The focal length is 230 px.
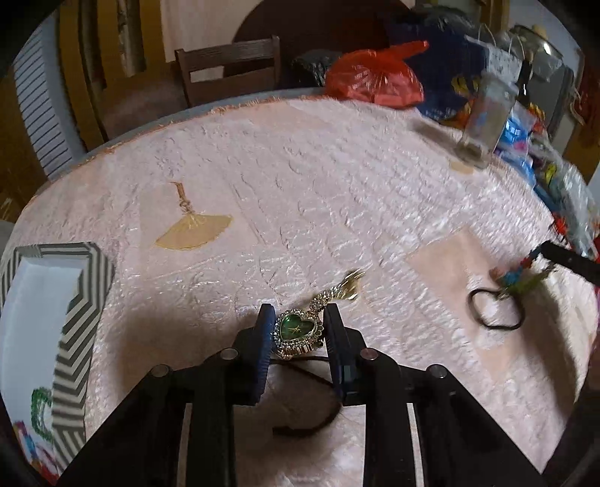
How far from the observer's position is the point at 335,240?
18.3 centimetres

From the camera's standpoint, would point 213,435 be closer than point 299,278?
Yes

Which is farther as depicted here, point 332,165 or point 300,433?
point 332,165

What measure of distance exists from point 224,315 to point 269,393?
0.190 feet

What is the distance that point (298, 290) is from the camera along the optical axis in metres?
0.15

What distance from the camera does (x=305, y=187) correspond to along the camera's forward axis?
0.729 feet

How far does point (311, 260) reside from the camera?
170 mm

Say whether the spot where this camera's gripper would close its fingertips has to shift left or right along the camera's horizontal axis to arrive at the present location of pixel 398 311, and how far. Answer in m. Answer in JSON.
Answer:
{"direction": "right", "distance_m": 0.068}

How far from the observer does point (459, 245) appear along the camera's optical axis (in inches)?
7.25

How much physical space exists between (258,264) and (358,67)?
0.49 meters

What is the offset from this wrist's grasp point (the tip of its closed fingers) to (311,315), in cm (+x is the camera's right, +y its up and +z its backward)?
(0.7, -0.5, -1.0)

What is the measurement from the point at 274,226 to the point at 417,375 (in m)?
0.15

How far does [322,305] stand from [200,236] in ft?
0.38

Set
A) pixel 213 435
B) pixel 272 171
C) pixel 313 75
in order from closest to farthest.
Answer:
pixel 213 435
pixel 272 171
pixel 313 75

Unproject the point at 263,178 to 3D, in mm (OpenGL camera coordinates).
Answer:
(-39, 76, -230)

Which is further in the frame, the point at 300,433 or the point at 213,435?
the point at 300,433

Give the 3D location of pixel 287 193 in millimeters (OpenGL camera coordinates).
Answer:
(-13, 56, -216)

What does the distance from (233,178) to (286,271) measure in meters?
0.13

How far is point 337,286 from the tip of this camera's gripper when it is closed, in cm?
3.9

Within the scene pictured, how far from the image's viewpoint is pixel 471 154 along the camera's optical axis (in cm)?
29.4

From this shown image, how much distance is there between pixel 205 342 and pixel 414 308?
0.473ft

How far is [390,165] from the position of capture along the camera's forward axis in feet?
0.85

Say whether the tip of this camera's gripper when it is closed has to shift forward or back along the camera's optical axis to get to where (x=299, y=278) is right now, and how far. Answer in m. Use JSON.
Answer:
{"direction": "forward", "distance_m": 0.031}

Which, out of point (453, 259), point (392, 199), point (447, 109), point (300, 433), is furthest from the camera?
point (447, 109)

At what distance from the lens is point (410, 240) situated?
18.6 centimetres

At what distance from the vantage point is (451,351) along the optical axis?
126 mm

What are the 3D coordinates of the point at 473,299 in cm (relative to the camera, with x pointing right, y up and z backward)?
(14.4, -4.0, -14.9)
